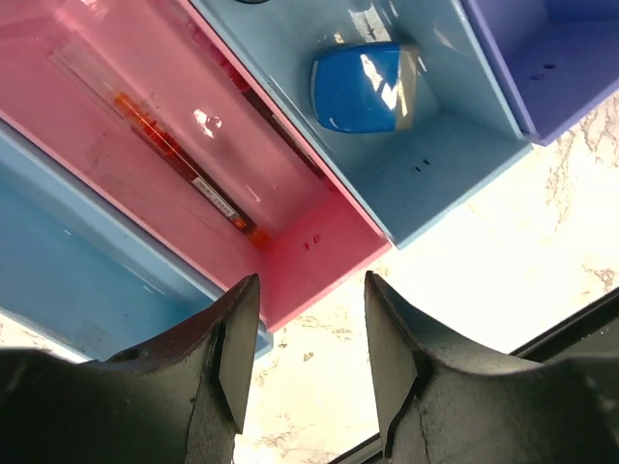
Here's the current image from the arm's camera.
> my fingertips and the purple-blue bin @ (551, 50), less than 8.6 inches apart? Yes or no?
Yes.
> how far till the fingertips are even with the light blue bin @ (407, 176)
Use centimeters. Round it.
~7 centimeters.
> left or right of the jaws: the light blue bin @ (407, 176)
Right.
